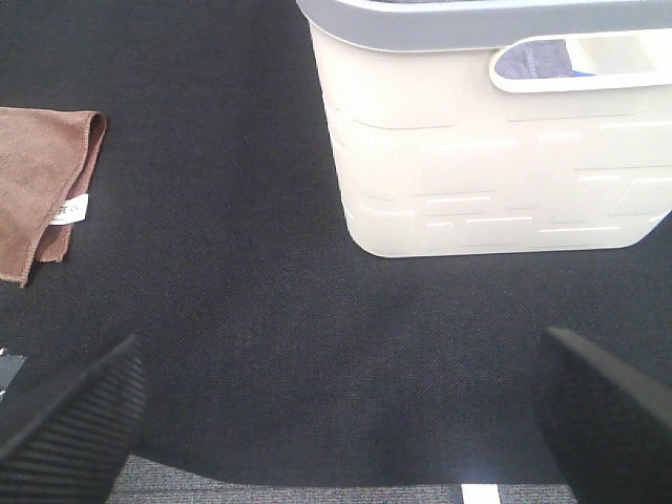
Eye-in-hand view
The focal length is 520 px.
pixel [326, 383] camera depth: 33.8 cm
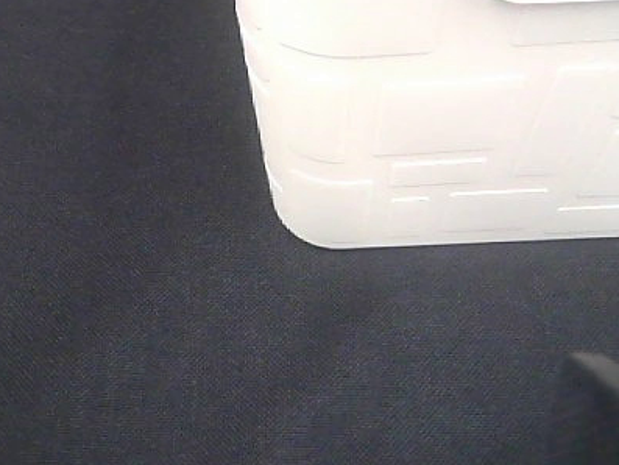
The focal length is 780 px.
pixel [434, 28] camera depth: 24.5 cm
